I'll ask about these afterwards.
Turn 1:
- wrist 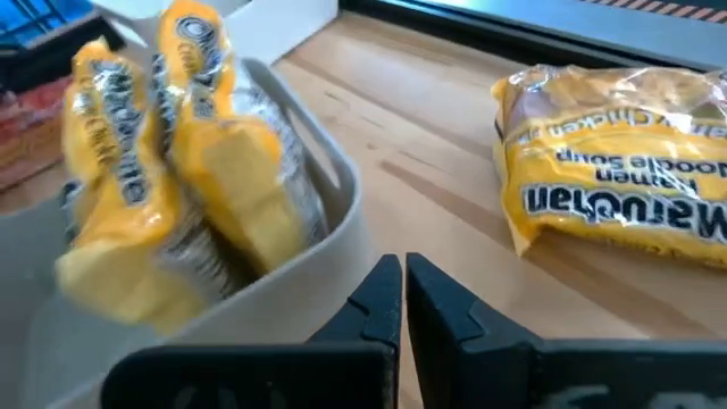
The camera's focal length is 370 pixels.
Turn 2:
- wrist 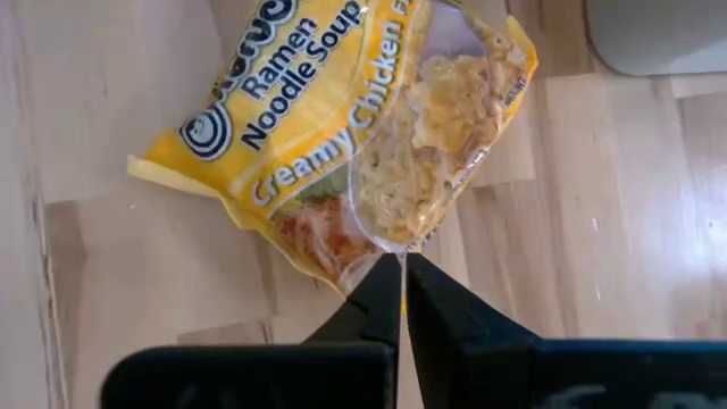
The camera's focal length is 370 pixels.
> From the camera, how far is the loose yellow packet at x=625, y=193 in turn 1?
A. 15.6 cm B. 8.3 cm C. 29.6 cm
A.
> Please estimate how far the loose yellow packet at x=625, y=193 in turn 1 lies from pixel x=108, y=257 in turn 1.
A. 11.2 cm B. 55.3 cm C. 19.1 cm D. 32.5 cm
C.
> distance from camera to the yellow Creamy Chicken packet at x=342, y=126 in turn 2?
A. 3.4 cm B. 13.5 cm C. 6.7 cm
B.
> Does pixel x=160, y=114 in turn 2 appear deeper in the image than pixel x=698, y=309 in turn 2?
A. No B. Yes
A.
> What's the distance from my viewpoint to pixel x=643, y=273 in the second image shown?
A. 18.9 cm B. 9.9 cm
A.
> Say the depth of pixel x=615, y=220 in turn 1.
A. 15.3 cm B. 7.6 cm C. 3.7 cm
A.
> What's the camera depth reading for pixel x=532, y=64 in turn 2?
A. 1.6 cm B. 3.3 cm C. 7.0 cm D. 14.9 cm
D.
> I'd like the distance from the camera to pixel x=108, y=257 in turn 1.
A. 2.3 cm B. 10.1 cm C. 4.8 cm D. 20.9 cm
B.
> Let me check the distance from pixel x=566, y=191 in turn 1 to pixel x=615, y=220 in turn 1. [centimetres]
2.2 cm
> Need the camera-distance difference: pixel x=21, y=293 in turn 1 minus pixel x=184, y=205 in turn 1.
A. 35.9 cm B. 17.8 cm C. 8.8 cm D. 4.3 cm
C.
